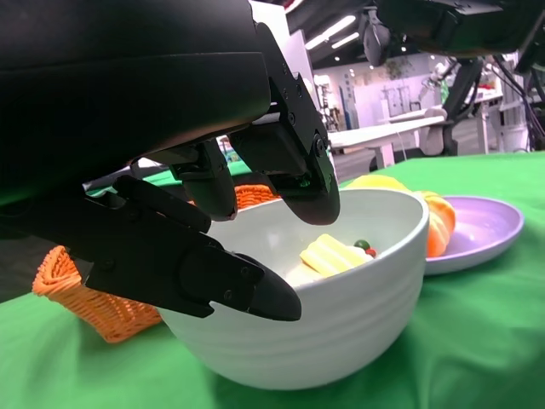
Operator: How far is the spot at column 378, row 388 from where the picture was taken, in m?
Robot: 0.212 metres.
Operator: Quick one: depth of the spot at column 293, row 79, in m?
Robot: 0.142 metres.
Operator: Which one's further back, the spot at column 347, row 323 or the spot at column 330, row 77?
Robot: The spot at column 330, row 77.
Operator: Would the spot at column 488, row 85 be more than 4 metres from the camera in this shot? True or false?
Robot: False.
Operator: What's the distance to the spot at column 480, row 49 from the camera position, in m?
Robot: 0.266 metres.
Operator: How far back from the lens is the spot at column 219, row 368, in m?
Robot: 0.190 metres.
Operator: I need the actual distance from the spot at column 480, row 49 to the spot at column 347, row 323, not the on-screen one. [m]
Robot: 0.247 metres.
